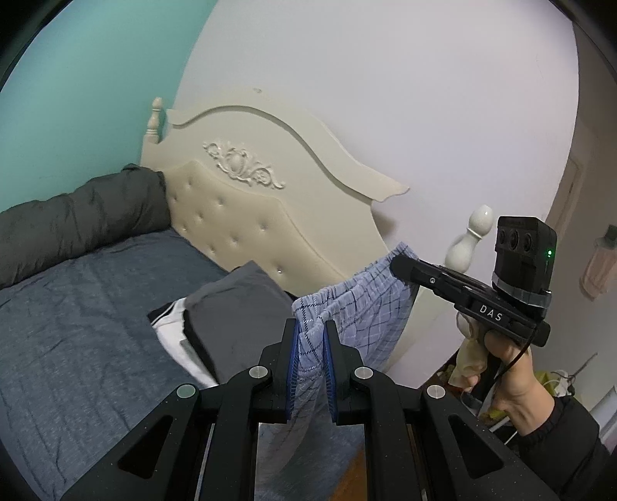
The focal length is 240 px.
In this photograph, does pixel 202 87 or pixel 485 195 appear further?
pixel 202 87

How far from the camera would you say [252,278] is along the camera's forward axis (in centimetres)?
47.8

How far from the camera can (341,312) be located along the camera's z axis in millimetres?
145

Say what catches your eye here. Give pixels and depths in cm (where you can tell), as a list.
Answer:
- checked pyjama trousers (363, 308): 15.9 cm
- bed (77, 308)
- headboard (239, 216): 71.2 cm

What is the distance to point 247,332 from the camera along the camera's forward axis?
383 mm

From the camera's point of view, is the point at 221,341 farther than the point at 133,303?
No

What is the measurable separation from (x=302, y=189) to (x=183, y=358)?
19.59 inches

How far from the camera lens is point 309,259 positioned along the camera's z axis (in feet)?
2.12

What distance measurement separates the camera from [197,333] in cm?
37.2

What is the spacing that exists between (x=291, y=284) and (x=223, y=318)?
31.8cm

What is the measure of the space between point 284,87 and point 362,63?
0.873 ft

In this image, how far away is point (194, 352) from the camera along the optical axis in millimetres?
428

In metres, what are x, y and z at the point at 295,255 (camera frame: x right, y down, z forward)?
(-0.040, -0.028, 0.662)

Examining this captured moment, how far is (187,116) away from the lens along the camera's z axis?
0.69 m

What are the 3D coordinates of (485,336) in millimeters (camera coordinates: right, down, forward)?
(159, 65, 169)

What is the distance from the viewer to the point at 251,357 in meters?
0.34

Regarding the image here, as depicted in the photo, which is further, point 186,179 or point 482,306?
point 186,179

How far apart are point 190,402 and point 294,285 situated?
0.64 m
